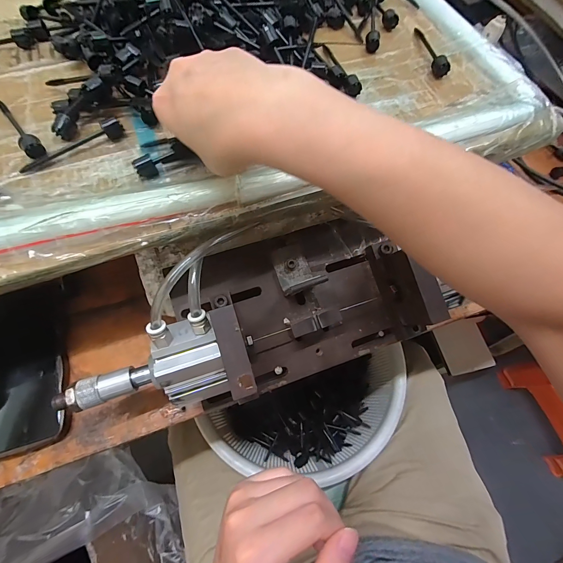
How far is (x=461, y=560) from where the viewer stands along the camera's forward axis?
335 mm

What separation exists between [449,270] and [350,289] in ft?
0.509

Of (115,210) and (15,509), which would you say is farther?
(15,509)

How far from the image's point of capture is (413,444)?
43.0 cm

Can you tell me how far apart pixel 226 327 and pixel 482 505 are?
0.429 m

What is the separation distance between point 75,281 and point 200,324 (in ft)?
0.666

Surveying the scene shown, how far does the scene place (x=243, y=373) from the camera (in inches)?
9.02

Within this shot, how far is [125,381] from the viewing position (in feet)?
0.803

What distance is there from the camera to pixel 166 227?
231 millimetres

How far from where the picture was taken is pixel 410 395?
1.584 feet

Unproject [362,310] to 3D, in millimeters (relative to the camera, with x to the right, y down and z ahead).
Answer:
(87, 31, 322)

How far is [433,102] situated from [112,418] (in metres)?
0.451

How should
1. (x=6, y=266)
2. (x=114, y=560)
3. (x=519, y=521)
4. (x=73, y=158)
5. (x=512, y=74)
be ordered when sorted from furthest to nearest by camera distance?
(x=519, y=521), (x=114, y=560), (x=512, y=74), (x=73, y=158), (x=6, y=266)

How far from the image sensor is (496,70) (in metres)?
0.319

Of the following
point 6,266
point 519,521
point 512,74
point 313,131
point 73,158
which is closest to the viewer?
point 313,131

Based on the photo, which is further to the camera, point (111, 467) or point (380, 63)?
point (111, 467)

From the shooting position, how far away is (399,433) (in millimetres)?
453

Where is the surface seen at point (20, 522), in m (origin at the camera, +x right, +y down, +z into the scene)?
(-0.399, 0.369, 0.460)

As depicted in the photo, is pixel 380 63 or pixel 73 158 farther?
pixel 380 63

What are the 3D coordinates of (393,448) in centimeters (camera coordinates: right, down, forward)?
(16.6, 24.6, 44.5)

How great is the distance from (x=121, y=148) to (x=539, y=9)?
72.4cm

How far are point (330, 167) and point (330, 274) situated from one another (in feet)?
0.589

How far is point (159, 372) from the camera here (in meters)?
0.227
